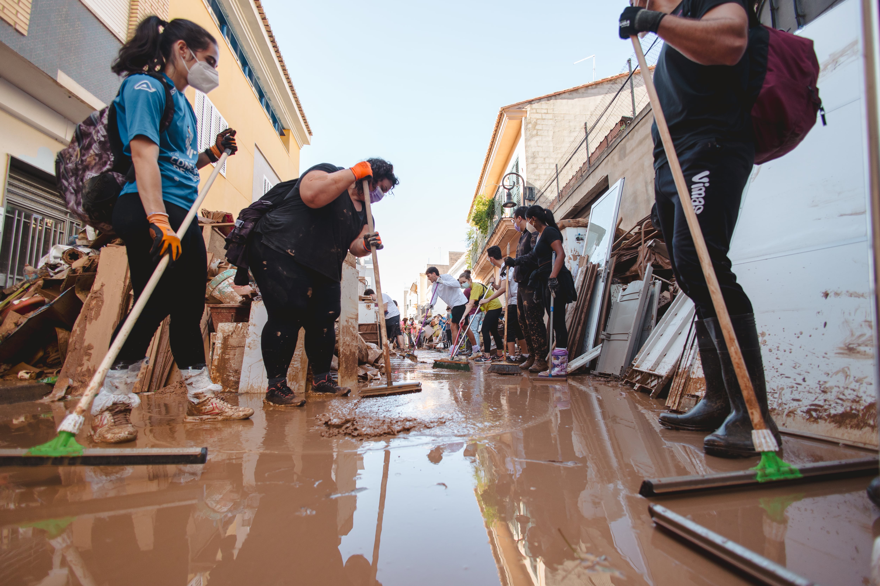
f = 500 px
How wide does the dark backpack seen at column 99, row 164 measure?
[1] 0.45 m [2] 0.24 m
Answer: [2]
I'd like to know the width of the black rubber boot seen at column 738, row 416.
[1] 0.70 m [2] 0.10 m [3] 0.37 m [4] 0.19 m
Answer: [2]
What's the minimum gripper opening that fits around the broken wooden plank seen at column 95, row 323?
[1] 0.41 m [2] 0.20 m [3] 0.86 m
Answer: [2]
